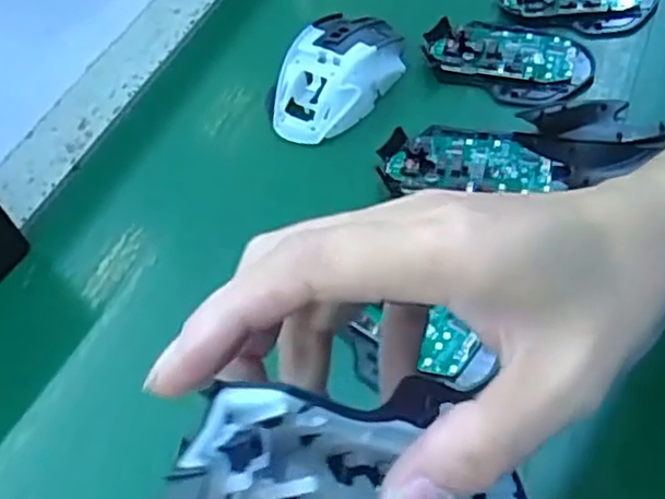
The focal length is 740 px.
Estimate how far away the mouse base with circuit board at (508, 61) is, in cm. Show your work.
Endpoints: (421, 49), (595, 75)
Physical size ~ 12.2 cm
Size in the image = sqrt((595 - 421)**2 + (75 - 49)**2) = 176 px
Distance = focal length * physical size / size in the image = 740 * 12.2 / 176 = 51.3 cm
